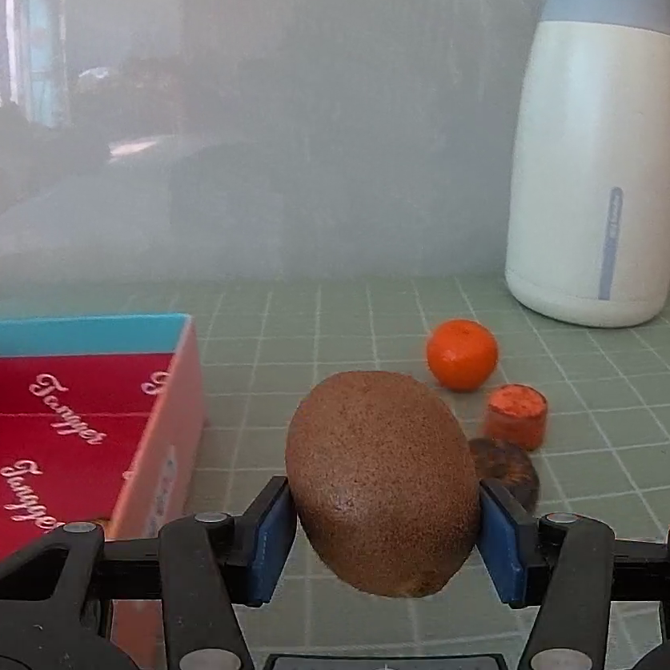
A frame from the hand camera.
What gripper opening do I need for the brown kiwi @ (379, 467)?
A: 8.9 cm
B: 4.0 cm
=> B
How far does the camera sit from the brown kiwi @ (379, 467)?
A: 25.4 cm
B: 12.3 cm
C: 52.6 cm
=> B
